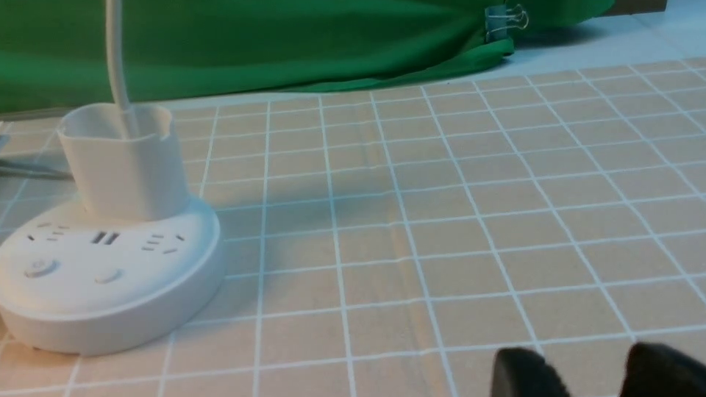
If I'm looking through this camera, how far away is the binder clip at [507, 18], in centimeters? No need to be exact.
64 centimeters
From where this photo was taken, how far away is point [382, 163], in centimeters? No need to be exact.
49 centimeters
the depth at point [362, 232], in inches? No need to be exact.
17 inches
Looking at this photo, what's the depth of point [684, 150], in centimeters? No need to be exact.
49 centimeters
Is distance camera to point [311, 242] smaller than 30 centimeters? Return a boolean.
false
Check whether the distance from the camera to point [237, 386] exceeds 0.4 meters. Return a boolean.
false
